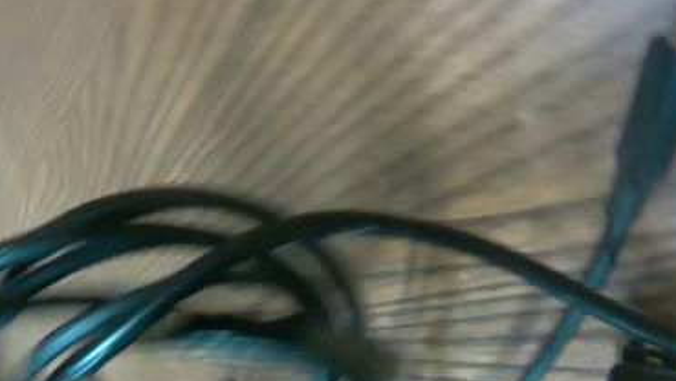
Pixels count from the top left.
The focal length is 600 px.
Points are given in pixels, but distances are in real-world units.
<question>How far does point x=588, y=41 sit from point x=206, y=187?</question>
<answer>Approx. 16.0 cm.</answer>
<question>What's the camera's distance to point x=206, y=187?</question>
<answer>Approx. 24.3 cm.</answer>
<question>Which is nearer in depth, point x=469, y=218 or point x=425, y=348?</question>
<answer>Point x=469, y=218.</answer>
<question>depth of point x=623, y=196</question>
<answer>Approx. 12.7 cm.</answer>
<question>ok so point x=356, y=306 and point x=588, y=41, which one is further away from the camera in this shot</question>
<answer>Point x=356, y=306.</answer>
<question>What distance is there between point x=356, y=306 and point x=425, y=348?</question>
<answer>Approx. 2.8 cm.</answer>
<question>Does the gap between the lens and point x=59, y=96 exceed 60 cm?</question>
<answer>No.</answer>
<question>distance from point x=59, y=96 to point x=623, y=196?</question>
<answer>Approx. 30.3 cm.</answer>
